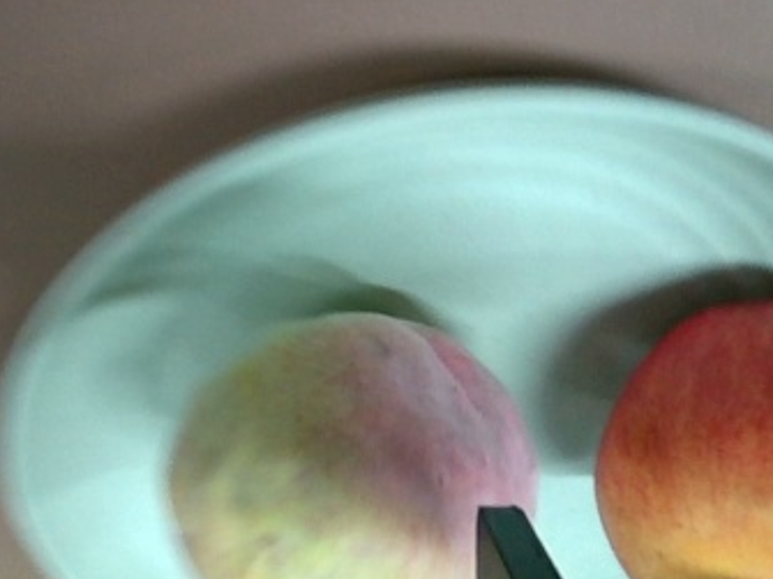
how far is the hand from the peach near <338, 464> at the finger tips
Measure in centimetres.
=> 2.6 cm
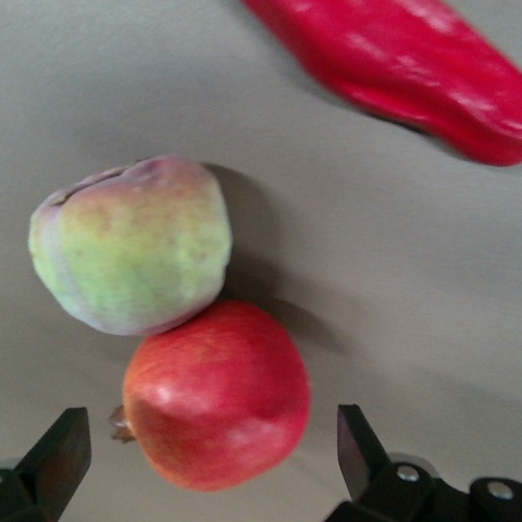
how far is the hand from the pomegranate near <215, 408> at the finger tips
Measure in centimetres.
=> 1.3 cm
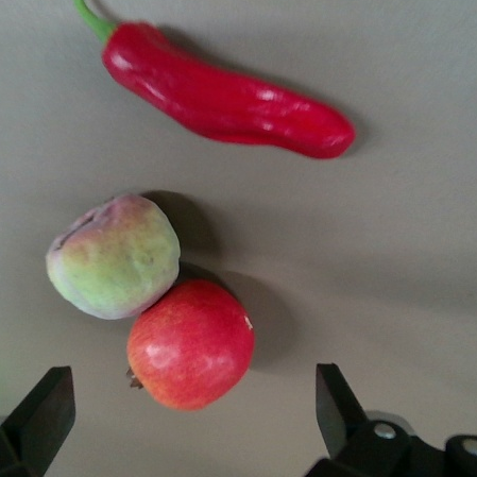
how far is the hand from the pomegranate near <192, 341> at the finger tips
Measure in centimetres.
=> 7.0 cm
